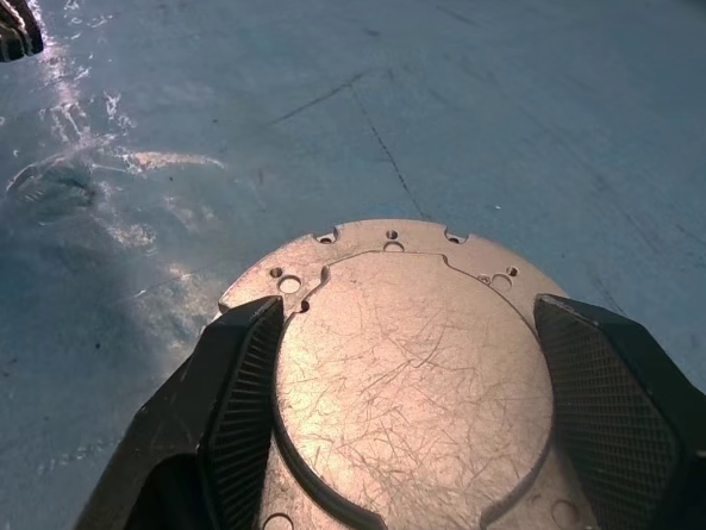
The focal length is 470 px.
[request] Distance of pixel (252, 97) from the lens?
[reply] 0.210 meters
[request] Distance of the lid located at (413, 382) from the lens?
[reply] 0.092 meters
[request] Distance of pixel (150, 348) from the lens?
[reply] 0.131 meters
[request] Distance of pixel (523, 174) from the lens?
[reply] 0.194 meters
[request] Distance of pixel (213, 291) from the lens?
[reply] 0.146 meters
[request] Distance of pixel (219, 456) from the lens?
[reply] 0.067 meters
